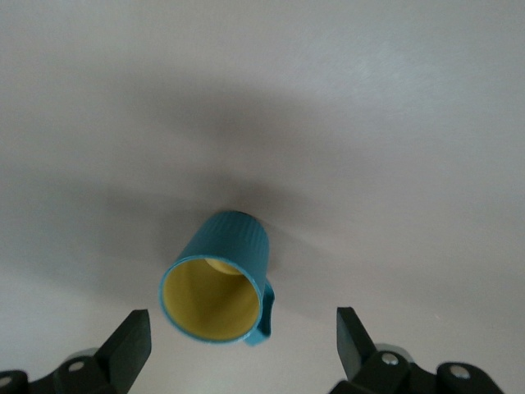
Tell me the sideways offset of the cup relative to the end effector. Measure in metres. Just the number. Use signs: + is right. -0.034
Distance of the cup from the lens? Measure in metres. Just the number. 0.300
